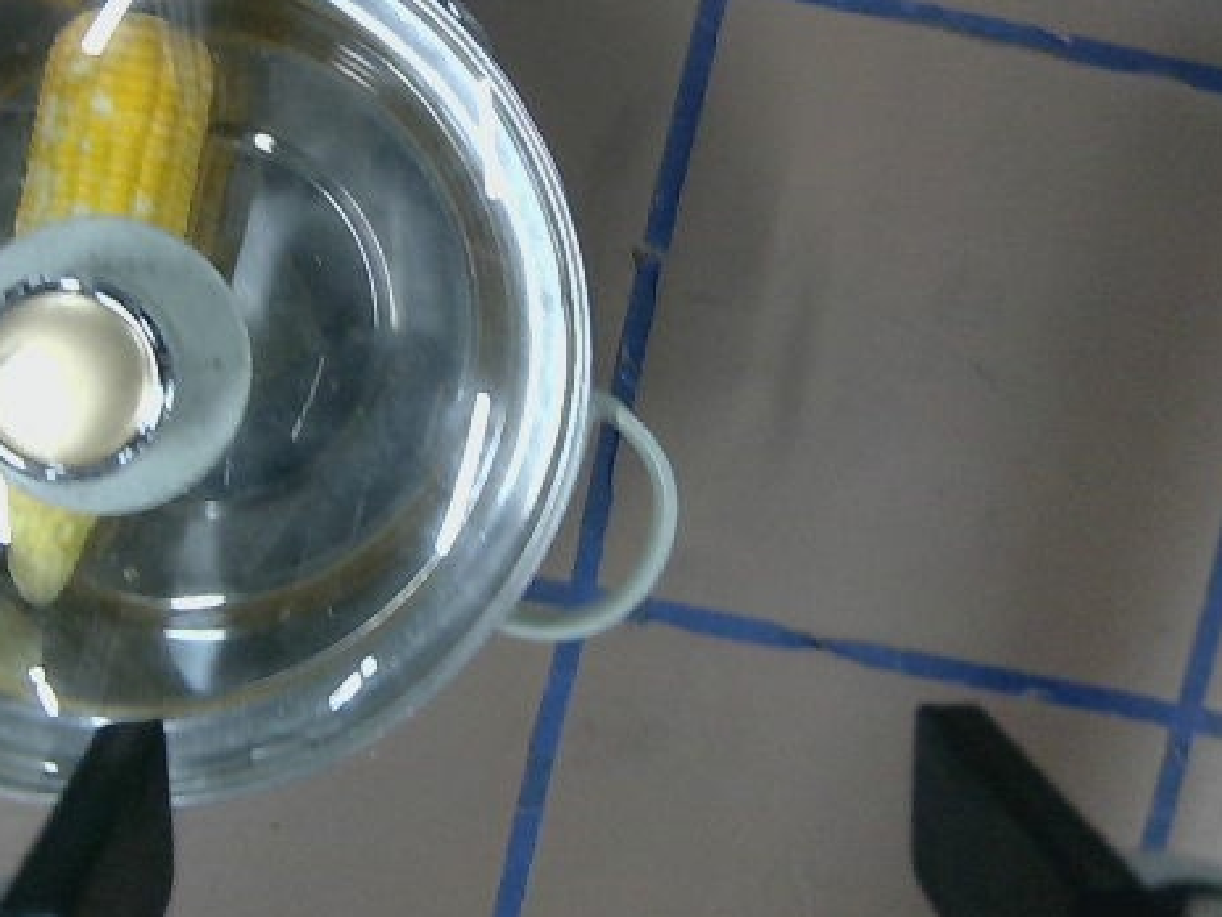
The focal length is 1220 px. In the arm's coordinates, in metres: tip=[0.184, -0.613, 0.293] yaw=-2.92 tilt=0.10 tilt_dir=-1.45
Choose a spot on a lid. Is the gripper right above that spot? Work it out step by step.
Lid: at (117, 320)
Where the gripper would land: (484, 510)
Offset right in the image ≈ -0.080 m
Offset up in the image ≈ 0.055 m
Image right, in the arm's axes = (cos(yaw), sin(yaw)) = (cos(-2.92), sin(-2.92)) = (-0.976, -0.220)
Image up, in the arm's axes = (-sin(yaw), cos(yaw)) = (0.220, -0.976)
Move = offset right * image right + offset up * image up = -0.080 * (-0.976, -0.220) + 0.055 * (0.220, -0.976) = (0.090, -0.036) m
New position = tip + move = (0.184, -0.613) + (0.090, -0.036) = (0.274, -0.649) m
Distance to move = sqrt(0.090^2 + (-0.036)^2) = 0.097 m
Lined up (within 0.02 m)? 0.097 >= 0.02, so no
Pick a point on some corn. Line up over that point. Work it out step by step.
Corn: at (125, 111)
Where the gripper would land: (484, 510)
Offset right in the image ≈ -0.101 m
Offset up in the image ≈ 0.113 m
Image right, in the arm's axes = (cos(yaw), sin(yaw)) = (cos(-2.92), sin(-2.92)) = (-0.976, -0.220)
Image up, in the arm's axes = (-sin(yaw), cos(yaw)) = (0.220, -0.976)
Move = offset right * image right + offset up * image up = -0.101 * (-0.976, -0.220) + 0.113 * (0.220, -0.976) = (0.123, -0.088) m
New position = tip + move = (0.184, -0.613) + (0.123, -0.088) = (0.307, -0.701) m
Distance to move = sqrt(0.123^2 + (-0.088)^2) = 0.151 m
Already lined up (within 0.02 m)? 0.151 >= 0.02, so no
